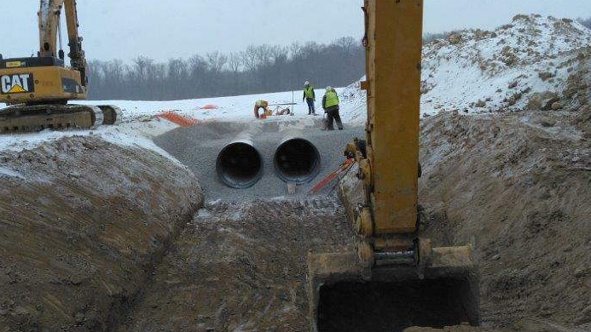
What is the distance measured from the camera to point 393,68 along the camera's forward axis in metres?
3.71

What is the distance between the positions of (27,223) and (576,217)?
5.81 metres

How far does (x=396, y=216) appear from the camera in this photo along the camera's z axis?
13.1 ft

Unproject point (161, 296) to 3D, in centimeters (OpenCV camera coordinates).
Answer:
(-154, 150, 607)

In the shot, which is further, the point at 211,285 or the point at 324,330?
the point at 211,285

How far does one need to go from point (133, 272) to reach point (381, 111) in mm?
3898

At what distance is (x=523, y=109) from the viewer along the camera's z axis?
1083cm

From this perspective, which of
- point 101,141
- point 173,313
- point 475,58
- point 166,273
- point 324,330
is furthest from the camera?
point 475,58

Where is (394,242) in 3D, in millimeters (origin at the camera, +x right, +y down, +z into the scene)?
(729, 565, 4086)

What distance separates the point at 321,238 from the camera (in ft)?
27.7

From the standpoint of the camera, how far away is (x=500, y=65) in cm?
1773

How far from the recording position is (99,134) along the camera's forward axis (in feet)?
36.7

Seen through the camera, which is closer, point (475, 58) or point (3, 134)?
point (3, 134)

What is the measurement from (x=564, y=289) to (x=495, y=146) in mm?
3550

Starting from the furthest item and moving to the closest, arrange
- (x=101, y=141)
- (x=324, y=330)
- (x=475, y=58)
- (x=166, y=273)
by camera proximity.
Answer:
(x=475, y=58) > (x=101, y=141) > (x=166, y=273) > (x=324, y=330)

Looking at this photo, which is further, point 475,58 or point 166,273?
point 475,58

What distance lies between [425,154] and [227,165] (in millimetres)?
4999

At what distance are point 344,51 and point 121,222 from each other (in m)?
54.1

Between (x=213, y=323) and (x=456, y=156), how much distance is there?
5.31 m

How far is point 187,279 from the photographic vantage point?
6.58 m

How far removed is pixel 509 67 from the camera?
16.7 metres

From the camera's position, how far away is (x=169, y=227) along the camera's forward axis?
814 cm

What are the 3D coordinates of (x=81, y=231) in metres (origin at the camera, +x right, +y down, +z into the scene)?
(-2.58, 0.80, 6.27)
